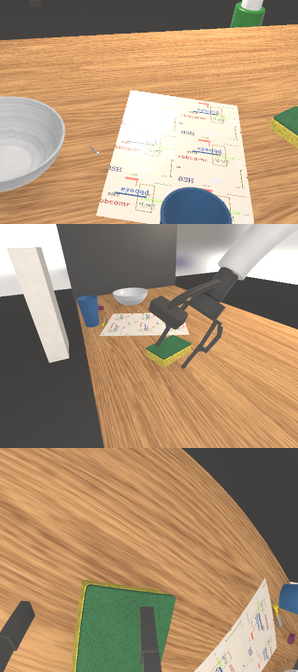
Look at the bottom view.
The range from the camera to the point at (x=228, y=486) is 1240 mm.
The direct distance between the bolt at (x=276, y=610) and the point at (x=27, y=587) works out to 374 mm.
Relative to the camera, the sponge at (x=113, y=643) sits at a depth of 115 mm.
